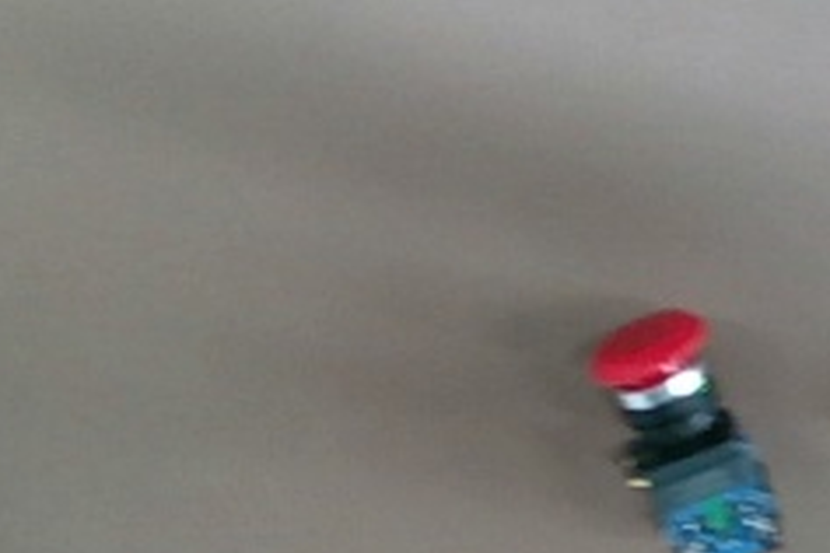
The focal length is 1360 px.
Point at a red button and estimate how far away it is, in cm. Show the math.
Location: (663, 344)
Edges: (597, 376), (707, 322)
Span in pixels = √((707 − 597)² + (376 − 322)²) = 123 px
True span ≈ 3.8 cm
Depth = focal length × true span ÷ span in pixels = 1360 × 3.8 ÷ 123 = 42.0 cm
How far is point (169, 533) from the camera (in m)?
0.456
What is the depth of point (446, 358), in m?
0.443
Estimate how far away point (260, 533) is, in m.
0.455
